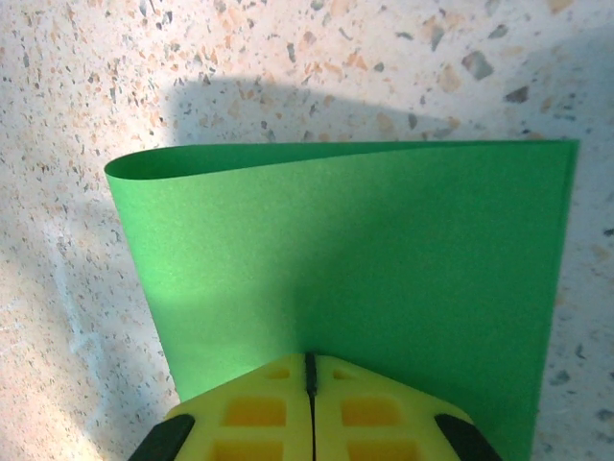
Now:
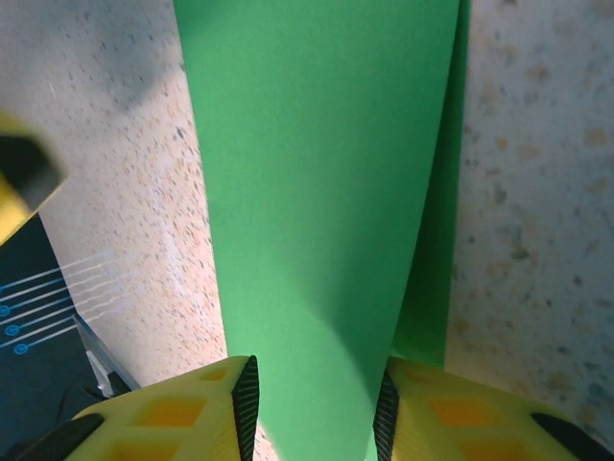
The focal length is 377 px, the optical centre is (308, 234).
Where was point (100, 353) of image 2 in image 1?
out of view
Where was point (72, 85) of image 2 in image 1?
out of view
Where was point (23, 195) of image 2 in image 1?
moved
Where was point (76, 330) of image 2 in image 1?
out of view
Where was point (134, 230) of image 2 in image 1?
[66, 382]
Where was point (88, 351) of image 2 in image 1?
out of view
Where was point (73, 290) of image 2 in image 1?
out of view
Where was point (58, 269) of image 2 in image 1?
out of view
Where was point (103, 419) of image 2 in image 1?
on the gripper
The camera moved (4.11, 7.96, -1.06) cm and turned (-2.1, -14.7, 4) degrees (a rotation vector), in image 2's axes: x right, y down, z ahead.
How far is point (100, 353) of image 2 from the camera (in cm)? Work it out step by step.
Same point in image 1: out of view, so can't triangulate
Depth by eye ~ 56.8 cm
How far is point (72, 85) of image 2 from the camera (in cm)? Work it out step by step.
Same point in image 1: out of view, so can't triangulate
Depth by eye ~ 23.4 cm
